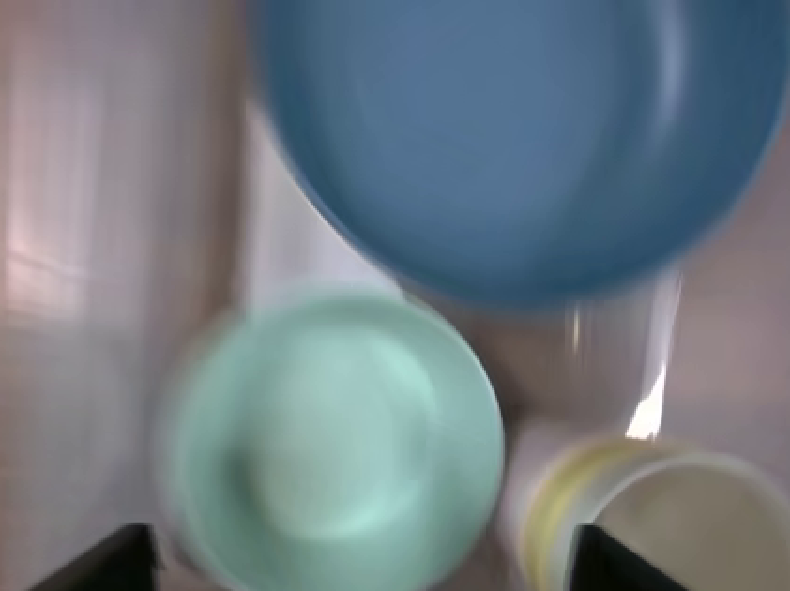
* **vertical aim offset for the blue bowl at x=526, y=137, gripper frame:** 1.3 inches up
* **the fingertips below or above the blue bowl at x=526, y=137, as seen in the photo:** below
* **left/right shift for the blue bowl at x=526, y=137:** 2.8 inches right
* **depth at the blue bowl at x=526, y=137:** 10.9 inches
